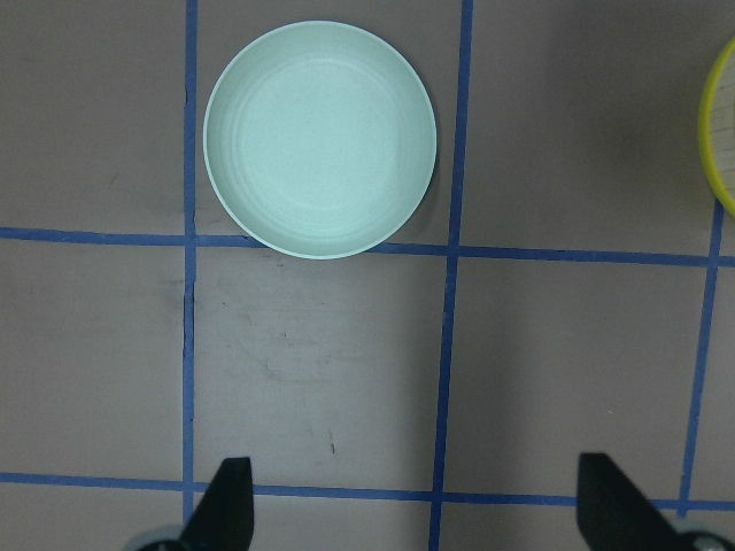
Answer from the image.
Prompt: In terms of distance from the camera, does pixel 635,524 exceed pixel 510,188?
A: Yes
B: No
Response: B

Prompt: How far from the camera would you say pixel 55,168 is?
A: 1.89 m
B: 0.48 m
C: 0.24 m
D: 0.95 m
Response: B

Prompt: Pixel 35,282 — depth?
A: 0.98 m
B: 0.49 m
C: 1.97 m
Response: B

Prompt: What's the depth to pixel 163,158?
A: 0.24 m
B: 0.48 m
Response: B

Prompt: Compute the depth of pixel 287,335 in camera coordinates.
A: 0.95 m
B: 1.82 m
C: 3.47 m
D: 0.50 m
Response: D

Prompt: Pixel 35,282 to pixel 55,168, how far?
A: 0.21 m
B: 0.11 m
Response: B

